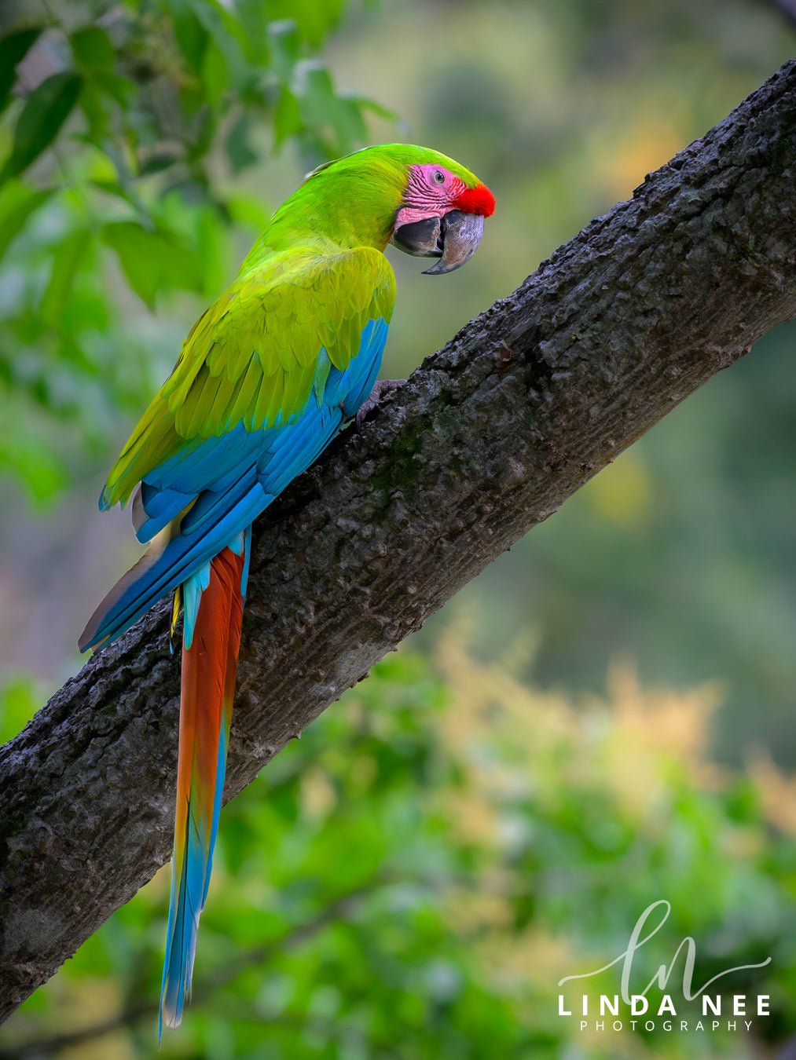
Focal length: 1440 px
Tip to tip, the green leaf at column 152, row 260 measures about 0.11 m.
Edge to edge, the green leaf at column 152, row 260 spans 0.07 m.
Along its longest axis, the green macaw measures 0.77 m.
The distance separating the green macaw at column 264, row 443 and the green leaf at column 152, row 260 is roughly 0.28 m.
